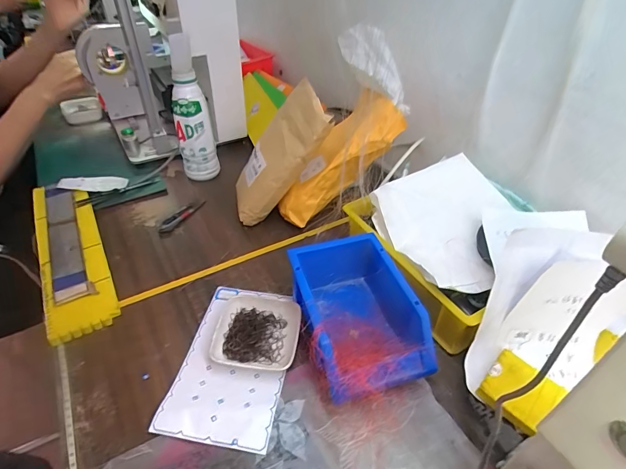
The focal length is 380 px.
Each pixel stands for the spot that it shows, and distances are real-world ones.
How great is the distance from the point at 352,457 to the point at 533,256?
268 mm

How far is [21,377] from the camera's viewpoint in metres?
1.273

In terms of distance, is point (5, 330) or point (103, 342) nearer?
point (103, 342)

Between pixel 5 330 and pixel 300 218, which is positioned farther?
pixel 5 330

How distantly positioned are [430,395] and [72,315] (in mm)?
440

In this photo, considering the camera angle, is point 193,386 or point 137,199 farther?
point 137,199

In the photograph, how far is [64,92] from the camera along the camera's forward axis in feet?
2.610

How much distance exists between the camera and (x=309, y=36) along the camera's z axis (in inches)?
36.18

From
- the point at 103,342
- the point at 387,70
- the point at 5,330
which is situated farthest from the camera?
the point at 5,330

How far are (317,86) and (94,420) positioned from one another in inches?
38.16

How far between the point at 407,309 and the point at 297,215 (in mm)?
251

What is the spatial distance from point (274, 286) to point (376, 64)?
1.160ft

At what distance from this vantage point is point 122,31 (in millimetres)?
726

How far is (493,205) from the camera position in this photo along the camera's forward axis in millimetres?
509

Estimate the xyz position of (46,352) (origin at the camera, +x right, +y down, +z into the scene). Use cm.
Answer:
(-89.7, 40.0, 128.0)

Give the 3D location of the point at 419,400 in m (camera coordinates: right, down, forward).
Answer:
(0.117, 0.182, 0.417)

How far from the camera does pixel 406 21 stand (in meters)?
0.811

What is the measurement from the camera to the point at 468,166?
0.544 m

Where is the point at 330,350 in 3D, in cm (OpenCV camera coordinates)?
(1.7, 11.6, 38.1)

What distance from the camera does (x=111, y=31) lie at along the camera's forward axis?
73.3 centimetres

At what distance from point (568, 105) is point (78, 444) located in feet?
2.086

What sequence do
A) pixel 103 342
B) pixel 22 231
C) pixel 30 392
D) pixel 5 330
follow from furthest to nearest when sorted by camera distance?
1. pixel 30 392
2. pixel 5 330
3. pixel 22 231
4. pixel 103 342

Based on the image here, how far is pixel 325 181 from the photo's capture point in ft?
1.936
